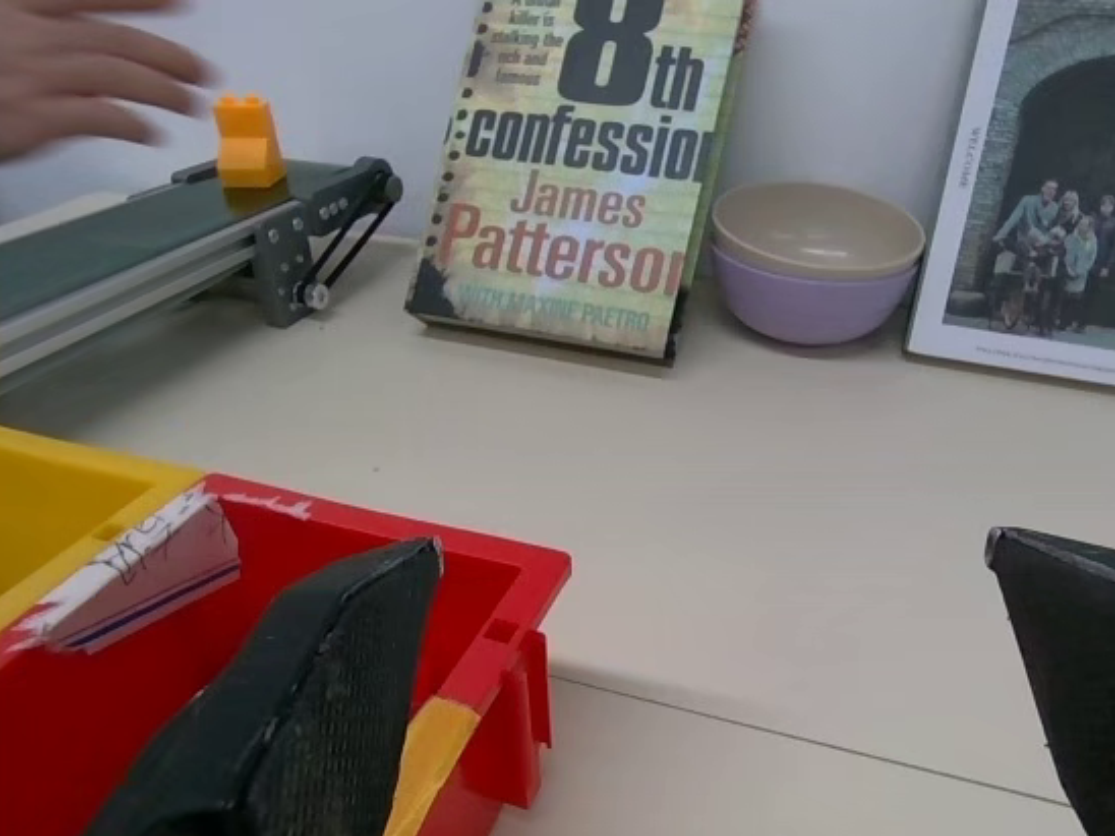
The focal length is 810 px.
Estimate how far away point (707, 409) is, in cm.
45.7
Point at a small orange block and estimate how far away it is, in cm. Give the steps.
Pixel: (245, 143)
Opposite edges: (248, 97), (252, 189)
Size in the image = sqrt((252 - 248)^2 + (189 - 97)^2) = 92 px
True size ≈ 5.6 cm
Distance from the camera = focal length * true size / size in the image = 810 * 5.6 / 92 = 49.3 cm
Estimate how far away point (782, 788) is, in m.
0.260
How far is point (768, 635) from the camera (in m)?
0.315
